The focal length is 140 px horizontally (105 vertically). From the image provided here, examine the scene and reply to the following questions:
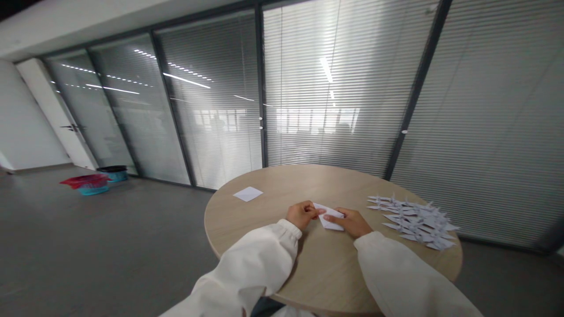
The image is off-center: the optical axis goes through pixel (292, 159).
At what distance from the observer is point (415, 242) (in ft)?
1.150

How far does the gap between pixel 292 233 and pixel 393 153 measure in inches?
43.83

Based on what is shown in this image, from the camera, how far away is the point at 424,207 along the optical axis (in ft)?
1.629

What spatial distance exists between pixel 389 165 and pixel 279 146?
0.959 m

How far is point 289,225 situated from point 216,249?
0.626 ft

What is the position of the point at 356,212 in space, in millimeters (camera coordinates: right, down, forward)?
(162, 178, 356)

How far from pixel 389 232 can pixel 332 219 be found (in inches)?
6.95

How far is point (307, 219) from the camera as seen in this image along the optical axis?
34.6 centimetres

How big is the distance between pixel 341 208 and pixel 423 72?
47.20 inches

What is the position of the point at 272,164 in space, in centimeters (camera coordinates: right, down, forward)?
(-19.9, 7.1, 142.8)

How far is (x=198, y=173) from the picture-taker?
2.068 m

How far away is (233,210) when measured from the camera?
0.456m

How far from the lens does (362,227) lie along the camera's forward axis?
32.0 centimetres

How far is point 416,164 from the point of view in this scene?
3.415ft

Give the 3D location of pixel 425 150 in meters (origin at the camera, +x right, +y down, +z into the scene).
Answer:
(0.953, -0.082, 1.008)

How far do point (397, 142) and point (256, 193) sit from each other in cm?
107.8

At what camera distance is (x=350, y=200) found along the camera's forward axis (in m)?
0.536

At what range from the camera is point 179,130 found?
1.705m
